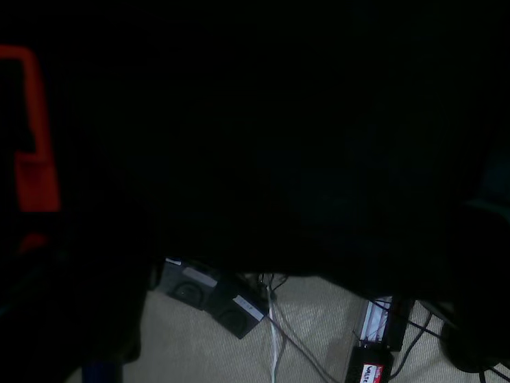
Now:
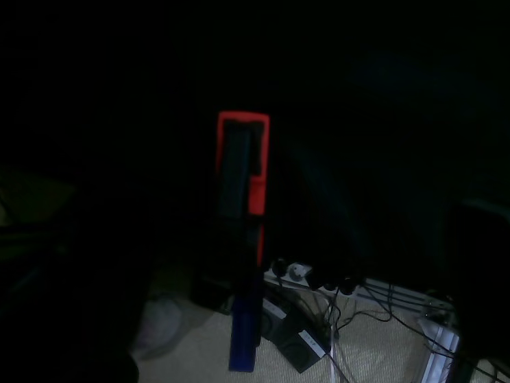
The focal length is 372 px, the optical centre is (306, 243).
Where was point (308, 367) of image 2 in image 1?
[247, 332]
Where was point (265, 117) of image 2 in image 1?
[25, 53]
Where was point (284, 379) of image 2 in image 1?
[225, 347]
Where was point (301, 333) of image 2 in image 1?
[235, 298]
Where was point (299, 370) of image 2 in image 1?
[239, 335]
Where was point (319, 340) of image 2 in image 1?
[256, 303]
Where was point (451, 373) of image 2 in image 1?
[389, 318]
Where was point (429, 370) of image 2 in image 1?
[369, 318]
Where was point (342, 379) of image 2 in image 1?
[284, 338]
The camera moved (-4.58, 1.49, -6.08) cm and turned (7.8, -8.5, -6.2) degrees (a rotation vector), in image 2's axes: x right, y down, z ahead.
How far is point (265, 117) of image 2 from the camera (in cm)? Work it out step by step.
Same point in image 1: (25, 53)
Lens distortion: small
With the camera's turn undone = (25, 53) rotated by (-7.8, 8.5, 6.2) degrees = (132, 104)
Disparity in x = 132 - 265 = -133 px
Pixels from centre = 132 - 306 = -174 px
Depth = (focal length × move right - pixels from centre × move ahead) / disparity = (372 × (-4.58) - (-174) × (-6.08)) / (-133) = (-1703.76 - 1057.92) / (-133) = -2761.68 / (-133) = 20.8 cm
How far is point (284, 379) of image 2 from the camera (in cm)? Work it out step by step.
Same point in image 1: (225, 347)
Lens distortion: small
With the camera's turn undone = (225, 347) rotated by (-7.8, 8.5, 6.2) degrees = (265, 394)
Disparity in x = 265 - 284 = -19 px
Pixels from centre = 265 - 306 = -41 px
Depth = (focal length × move right - pixels from centre × move ahead) / disparity = (372 × (-4.58) - (-41) × (-6.08)) / (-19) = (-1703.76 - 249.28) / (-19) = -1953.04 / (-19) = 102.8 cm
